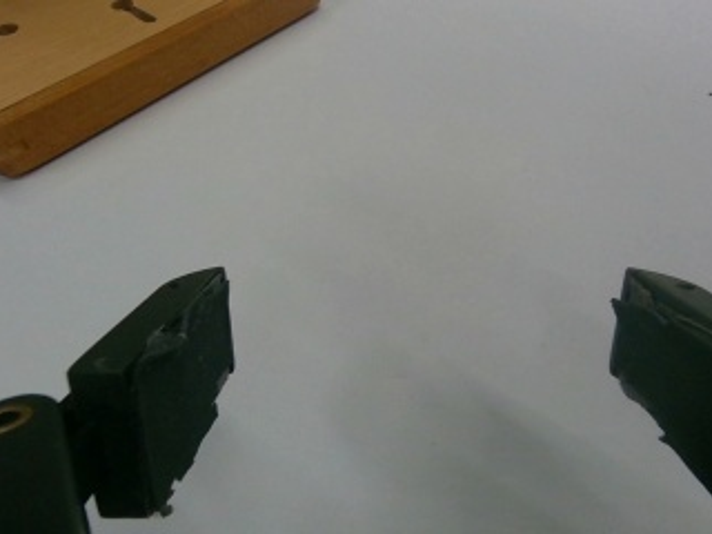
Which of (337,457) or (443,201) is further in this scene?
(443,201)

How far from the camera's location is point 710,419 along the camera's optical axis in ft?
0.220

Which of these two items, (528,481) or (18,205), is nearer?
(528,481)

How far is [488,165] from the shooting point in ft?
0.590

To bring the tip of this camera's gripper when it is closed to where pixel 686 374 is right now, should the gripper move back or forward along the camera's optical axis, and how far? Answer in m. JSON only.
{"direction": "back", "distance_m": 0.040}

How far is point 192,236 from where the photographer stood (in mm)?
166

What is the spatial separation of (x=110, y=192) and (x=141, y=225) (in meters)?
0.022

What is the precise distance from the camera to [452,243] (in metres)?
0.160

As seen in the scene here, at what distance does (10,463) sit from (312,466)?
7.8 cm

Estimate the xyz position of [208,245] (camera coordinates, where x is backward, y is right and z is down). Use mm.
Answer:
(-164, -49, -7)

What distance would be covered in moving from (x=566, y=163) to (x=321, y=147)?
9.4cm

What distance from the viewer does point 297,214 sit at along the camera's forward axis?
170 mm

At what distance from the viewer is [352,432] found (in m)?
0.126

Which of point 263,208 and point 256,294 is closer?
point 256,294

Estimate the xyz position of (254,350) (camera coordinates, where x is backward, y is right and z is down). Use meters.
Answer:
(-0.141, -0.029, 0.024)

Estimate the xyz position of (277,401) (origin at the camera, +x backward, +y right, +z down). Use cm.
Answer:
(-13.2, -2.1, 3.6)

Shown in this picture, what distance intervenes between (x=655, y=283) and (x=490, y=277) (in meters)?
0.072

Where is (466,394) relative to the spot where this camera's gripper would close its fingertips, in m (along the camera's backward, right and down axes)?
(-0.018, 0.016, 0.028)

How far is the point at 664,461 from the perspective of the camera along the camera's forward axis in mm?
117

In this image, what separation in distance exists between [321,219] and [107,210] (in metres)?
0.076

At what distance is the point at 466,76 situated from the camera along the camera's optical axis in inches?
8.39

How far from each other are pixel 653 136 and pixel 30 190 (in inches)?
9.40

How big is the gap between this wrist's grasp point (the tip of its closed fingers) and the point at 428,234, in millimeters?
54

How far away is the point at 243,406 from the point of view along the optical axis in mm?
131

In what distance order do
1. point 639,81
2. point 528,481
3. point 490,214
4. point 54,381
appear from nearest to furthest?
point 528,481, point 54,381, point 490,214, point 639,81

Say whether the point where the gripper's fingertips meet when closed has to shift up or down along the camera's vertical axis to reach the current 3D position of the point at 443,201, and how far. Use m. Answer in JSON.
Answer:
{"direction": "up", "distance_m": 0.030}

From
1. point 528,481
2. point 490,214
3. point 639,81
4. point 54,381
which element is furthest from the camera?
point 639,81
